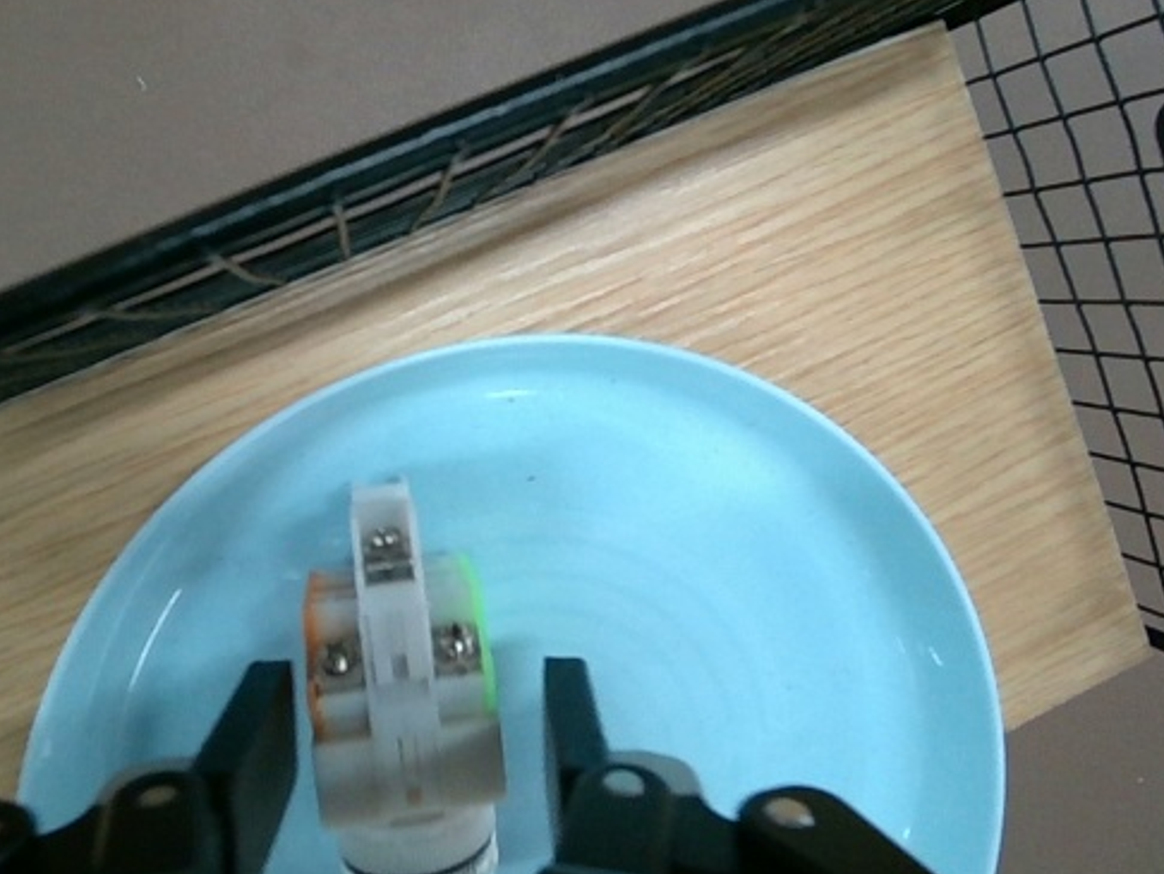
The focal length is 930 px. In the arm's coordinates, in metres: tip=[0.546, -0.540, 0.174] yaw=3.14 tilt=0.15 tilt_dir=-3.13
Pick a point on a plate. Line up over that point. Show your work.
Plate: pixel (664, 523)
Spot straight below the gripper: (418, 710)
Error right in the picture ≈ 0.051 m
Error up in the picture ≈ 0.027 m
Picture right, in the arm's axes = (cos(yaw), sin(yaw)) = (cos(3.14), sin(3.14)) = (-1.000, 0.002)
Picture up, in the arm's axes = (-sin(yaw), cos(yaw)) = (-0.002, -1.000)
Move = error right × picture right + error up × picture up = 0.051 × (-1.000, 0.002) + 0.027 × (-0.002, -1.000) = (-0.051, -0.027) m
New position = tip + move = (0.546, -0.540) + (-0.051, -0.027) = (0.495, -0.567) m
Distance to move = √((-0.051)² + (-0.027)²) = 0.058 m
Lined up already (within 0.02 m)? 0.058 ≥ 0.02, so no
